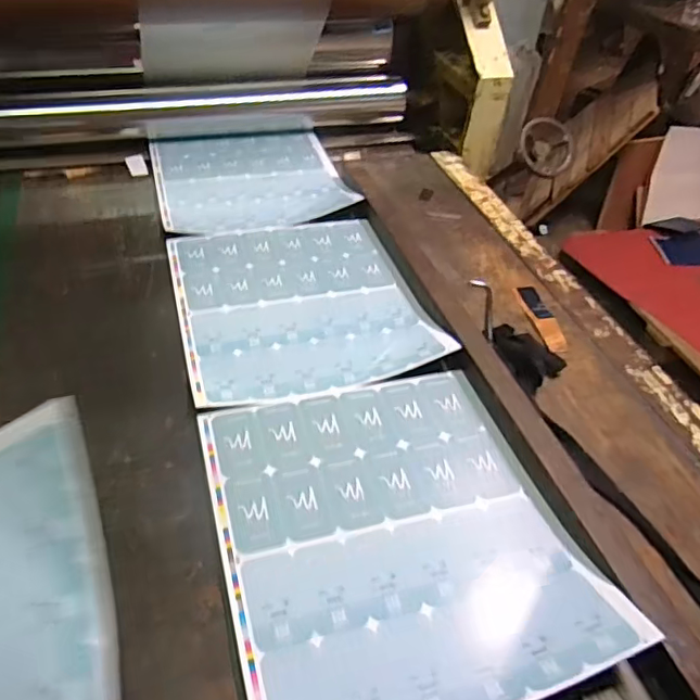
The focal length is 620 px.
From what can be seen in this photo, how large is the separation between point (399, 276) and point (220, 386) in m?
0.359

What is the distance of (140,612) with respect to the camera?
1.903 ft

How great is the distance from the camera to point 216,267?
98.7cm

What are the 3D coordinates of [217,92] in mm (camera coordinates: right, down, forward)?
(-302, -582, 1354)

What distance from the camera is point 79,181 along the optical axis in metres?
1.161

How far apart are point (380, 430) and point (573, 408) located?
26.5 centimetres

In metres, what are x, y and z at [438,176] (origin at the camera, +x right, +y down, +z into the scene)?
(0.181, -0.366, 1.301)

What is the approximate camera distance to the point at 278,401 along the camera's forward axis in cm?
79.6

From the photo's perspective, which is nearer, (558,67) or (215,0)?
(215,0)

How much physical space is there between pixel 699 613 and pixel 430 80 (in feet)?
3.893

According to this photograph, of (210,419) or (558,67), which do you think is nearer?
(210,419)

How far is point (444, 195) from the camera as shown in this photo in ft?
4.071

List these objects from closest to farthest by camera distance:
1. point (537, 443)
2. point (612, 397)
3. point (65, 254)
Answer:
point (537, 443)
point (612, 397)
point (65, 254)

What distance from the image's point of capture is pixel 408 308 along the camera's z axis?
95.1 cm

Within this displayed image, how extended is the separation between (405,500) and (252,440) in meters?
0.192

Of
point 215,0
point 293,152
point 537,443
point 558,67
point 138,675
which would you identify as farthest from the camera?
point 558,67

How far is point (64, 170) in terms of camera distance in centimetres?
118.8

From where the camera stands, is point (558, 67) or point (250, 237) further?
point (558, 67)

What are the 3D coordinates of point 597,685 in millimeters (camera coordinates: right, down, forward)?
(219, 300, 602)

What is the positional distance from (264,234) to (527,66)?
2.061 m

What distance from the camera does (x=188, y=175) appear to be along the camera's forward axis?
118.3 centimetres

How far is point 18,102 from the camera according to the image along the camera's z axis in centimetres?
121.4

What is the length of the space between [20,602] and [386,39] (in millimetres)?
1364
